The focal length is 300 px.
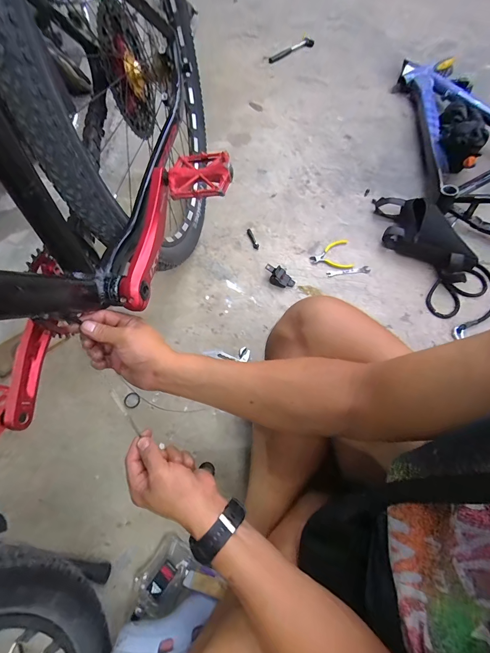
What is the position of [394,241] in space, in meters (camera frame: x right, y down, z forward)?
(0.399, -0.227, 0.811)

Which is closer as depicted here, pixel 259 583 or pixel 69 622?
pixel 259 583

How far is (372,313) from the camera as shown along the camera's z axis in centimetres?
74.9

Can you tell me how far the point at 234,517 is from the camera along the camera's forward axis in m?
0.360

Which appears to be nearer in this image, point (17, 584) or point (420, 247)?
point (17, 584)

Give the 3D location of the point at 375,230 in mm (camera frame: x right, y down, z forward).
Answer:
(371, -273, 864)

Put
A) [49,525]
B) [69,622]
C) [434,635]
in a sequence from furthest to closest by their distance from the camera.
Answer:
[49,525] → [69,622] → [434,635]

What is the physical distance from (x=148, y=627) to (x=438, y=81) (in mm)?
1776

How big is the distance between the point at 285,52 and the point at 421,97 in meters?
0.672

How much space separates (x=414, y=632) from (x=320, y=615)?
90 mm

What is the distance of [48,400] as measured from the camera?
655mm

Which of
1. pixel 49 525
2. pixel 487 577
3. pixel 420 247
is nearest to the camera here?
pixel 487 577

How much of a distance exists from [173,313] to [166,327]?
40 millimetres

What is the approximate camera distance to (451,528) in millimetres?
282

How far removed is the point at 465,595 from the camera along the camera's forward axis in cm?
27.2

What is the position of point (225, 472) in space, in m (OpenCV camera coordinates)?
(-0.038, 0.288, 0.602)

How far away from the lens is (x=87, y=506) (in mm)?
569

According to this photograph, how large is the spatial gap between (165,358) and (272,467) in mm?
254

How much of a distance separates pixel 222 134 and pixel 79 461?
3.483 ft

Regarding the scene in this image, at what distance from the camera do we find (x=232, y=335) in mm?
723

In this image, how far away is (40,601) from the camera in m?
0.309

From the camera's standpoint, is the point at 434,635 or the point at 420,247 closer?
the point at 434,635

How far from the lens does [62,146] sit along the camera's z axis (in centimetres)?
34.3
